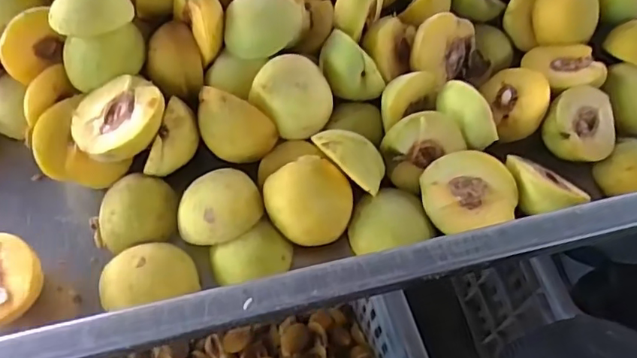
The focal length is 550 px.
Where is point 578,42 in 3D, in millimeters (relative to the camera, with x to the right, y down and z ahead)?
(215, -113, 452)

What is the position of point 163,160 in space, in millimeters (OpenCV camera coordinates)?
(-106, -13, 373)

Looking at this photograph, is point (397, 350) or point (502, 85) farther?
point (397, 350)

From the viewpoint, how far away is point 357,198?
15.04 inches

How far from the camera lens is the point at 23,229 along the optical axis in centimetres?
38.8

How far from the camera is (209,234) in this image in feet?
1.183

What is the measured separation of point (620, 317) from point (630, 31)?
0.239 m

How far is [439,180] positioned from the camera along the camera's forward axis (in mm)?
370

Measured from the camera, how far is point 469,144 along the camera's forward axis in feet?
1.289

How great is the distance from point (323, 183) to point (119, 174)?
0.486 ft

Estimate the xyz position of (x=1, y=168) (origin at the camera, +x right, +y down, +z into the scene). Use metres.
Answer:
(-0.239, -0.008, 0.413)

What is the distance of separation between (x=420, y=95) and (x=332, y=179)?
0.342ft

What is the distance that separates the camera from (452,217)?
36.6 cm

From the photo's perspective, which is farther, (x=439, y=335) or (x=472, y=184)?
(x=439, y=335)

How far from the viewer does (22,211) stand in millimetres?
395

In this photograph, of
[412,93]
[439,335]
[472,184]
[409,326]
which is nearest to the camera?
[472,184]

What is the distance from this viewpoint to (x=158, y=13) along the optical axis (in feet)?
1.388

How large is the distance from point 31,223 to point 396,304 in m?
0.304

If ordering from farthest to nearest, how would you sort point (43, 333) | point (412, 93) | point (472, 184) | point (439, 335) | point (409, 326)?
point (439, 335) > point (409, 326) > point (412, 93) > point (472, 184) > point (43, 333)

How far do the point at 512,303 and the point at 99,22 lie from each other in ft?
1.624

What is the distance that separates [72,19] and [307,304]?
24.8 cm

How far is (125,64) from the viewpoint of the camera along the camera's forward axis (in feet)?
1.293

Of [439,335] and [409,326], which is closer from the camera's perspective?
[409,326]
